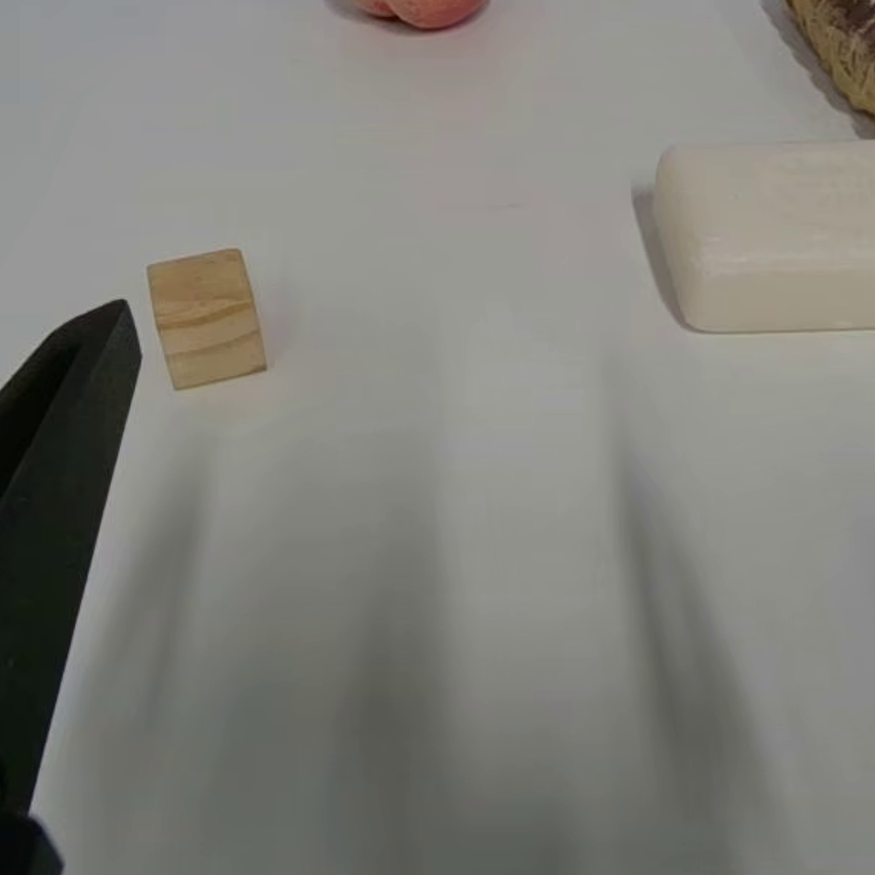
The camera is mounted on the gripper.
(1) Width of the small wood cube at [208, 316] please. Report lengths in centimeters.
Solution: 2.5 centimeters
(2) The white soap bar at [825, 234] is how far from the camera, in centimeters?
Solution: 26.1 centimeters
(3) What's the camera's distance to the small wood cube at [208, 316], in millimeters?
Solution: 247 millimeters
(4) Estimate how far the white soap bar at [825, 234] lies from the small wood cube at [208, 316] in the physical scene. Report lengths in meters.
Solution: 0.162 meters
